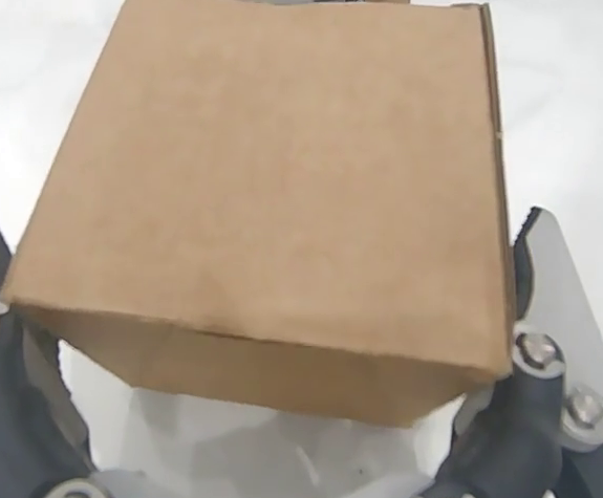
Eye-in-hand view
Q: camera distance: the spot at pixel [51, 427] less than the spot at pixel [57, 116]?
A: yes
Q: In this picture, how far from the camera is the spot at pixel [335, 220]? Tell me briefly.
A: 8.1 centimetres or so.
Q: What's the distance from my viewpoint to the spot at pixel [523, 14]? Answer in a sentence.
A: It's roughly 21.5 centimetres from the lens.
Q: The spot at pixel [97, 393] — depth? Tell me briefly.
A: Depth: 15.1 centimetres.
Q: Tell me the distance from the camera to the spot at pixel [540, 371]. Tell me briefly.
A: Estimated at 8.3 centimetres.
